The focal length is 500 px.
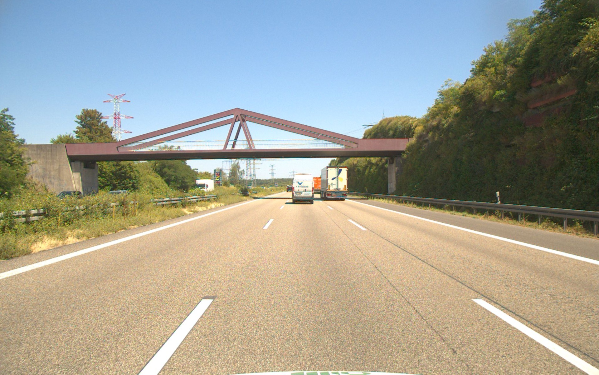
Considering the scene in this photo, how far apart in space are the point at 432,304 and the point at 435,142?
45769 millimetres

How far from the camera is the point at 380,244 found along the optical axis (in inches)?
543

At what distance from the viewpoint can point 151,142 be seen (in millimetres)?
73285

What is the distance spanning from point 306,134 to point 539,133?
47359mm

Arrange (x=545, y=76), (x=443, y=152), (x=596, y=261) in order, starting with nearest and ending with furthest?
(x=596, y=261), (x=545, y=76), (x=443, y=152)

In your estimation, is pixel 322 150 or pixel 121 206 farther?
pixel 322 150

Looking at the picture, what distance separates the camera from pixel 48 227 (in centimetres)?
1488

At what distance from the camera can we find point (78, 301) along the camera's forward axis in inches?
268

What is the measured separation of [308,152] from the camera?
67342 millimetres

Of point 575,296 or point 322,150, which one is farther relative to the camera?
point 322,150

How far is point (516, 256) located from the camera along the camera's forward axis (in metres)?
11.5

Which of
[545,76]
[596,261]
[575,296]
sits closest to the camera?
[575,296]

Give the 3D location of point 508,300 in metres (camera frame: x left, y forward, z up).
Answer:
(-2.82, 6.95, -1.53)

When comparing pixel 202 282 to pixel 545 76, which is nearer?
pixel 202 282

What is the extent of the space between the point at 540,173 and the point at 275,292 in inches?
928

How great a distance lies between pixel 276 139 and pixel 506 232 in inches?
2023

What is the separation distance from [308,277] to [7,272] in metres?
5.41

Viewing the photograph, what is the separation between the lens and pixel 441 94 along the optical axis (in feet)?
177

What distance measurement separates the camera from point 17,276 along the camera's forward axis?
28.4ft

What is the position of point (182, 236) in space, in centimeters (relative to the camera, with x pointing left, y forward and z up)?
(380, 1576, -155)

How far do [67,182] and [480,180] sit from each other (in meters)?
53.7

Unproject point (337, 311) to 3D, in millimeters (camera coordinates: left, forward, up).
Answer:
(-405, 6265, -1505)

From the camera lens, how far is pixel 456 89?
48.2 meters
